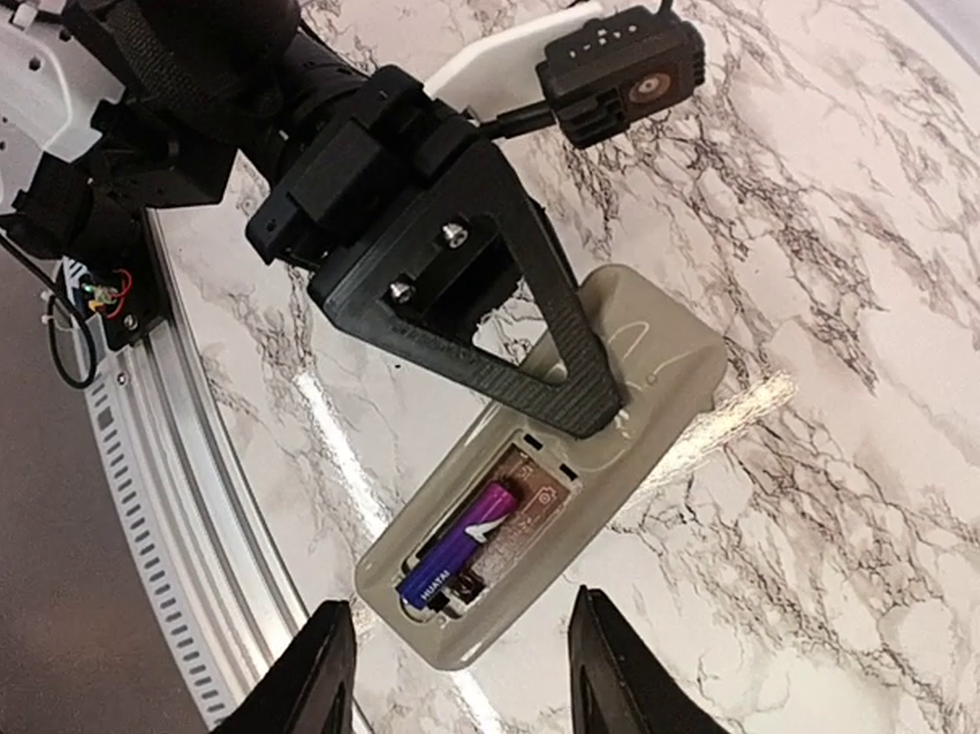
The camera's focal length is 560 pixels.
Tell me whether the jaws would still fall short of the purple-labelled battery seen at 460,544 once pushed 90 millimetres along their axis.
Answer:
No.
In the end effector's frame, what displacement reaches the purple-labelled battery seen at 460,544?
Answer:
Right 1 millimetre, down 31 millimetres and forward 48 millimetres.
